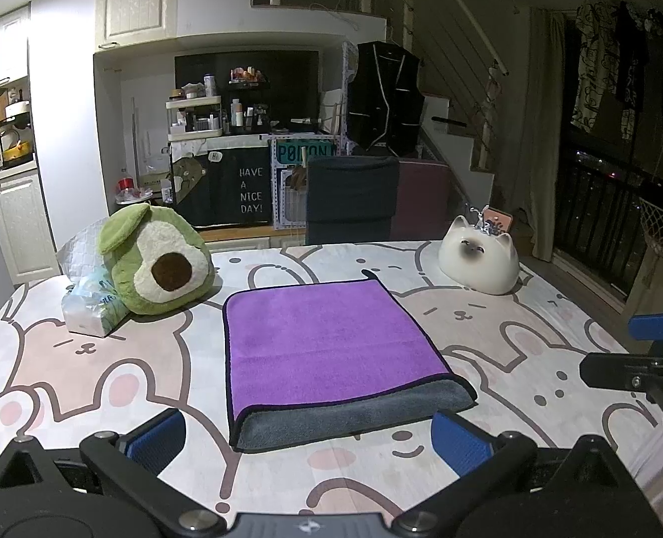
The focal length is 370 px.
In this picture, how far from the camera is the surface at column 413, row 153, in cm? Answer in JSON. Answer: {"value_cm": 226.8}
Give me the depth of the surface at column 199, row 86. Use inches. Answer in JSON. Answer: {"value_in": 76.4}
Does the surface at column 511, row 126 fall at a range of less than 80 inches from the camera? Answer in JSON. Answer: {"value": false}
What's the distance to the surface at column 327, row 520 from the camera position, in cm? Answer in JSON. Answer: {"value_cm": 5.5}
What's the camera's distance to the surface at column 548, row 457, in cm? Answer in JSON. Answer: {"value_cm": 8.0}
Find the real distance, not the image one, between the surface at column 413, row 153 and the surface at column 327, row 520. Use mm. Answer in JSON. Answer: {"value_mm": 2409}
